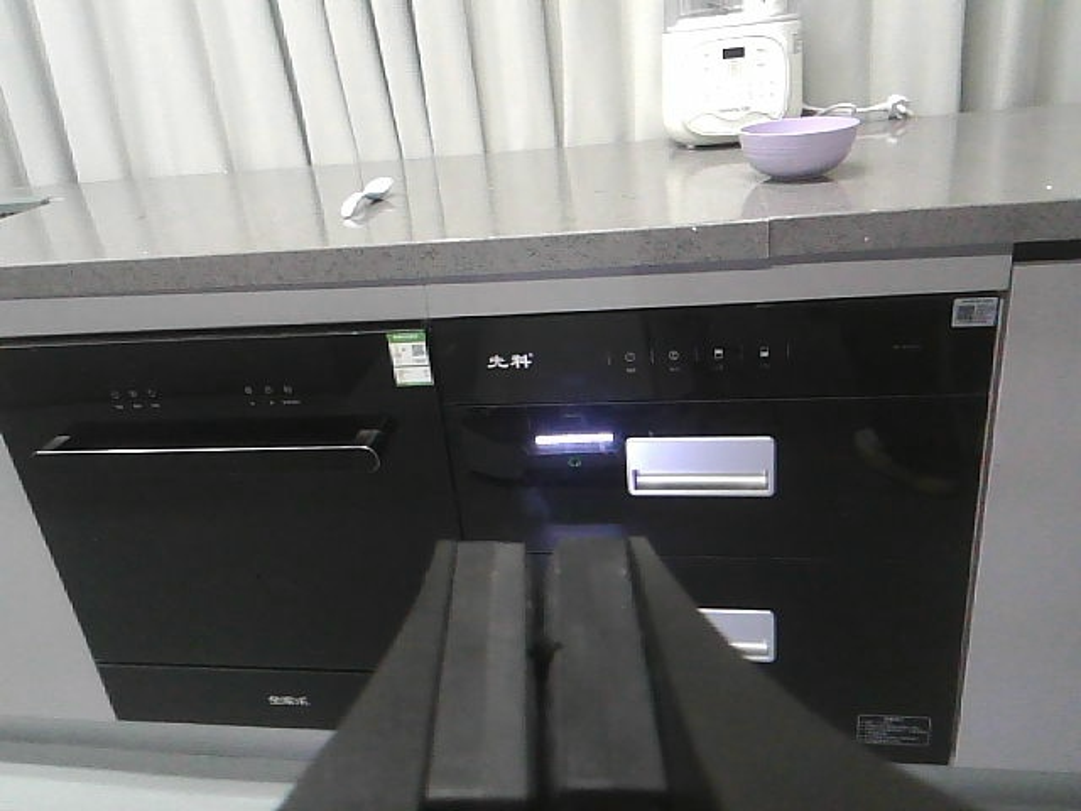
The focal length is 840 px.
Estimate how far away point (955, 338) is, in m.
0.85
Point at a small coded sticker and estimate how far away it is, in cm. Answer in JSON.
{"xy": [977, 310], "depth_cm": 83.1}
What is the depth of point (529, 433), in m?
0.97
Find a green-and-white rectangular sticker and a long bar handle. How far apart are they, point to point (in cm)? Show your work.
Green-and-white rectangular sticker: at (409, 359), depth ≈ 94.8 cm
Long bar handle: at (220, 450), depth ≈ 100.1 cm
Difference in the image plane ≈ 25.6 cm
Depth difference = 100.1 - 94.8 = 5.3 cm
Total distance = sqrt(difference in the image plane^2 + depth difference^2) = sqrt(25.6^2 + 5.3^2) = 26.1 cm
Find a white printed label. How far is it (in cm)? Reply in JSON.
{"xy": [892, 732], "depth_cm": 105.5}
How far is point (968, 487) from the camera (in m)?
0.91
